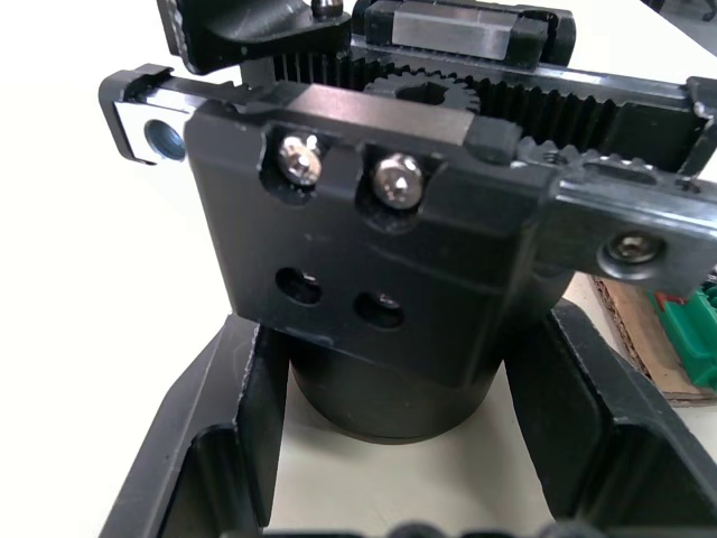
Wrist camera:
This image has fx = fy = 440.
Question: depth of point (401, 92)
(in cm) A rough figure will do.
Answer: 6 cm

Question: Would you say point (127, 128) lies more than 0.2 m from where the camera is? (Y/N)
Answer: N

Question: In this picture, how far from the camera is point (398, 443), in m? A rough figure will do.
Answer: 0.09 m

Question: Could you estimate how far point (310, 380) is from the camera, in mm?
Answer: 78 mm

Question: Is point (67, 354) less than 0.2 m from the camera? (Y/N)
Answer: Y

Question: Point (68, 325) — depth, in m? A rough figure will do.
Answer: 0.10 m

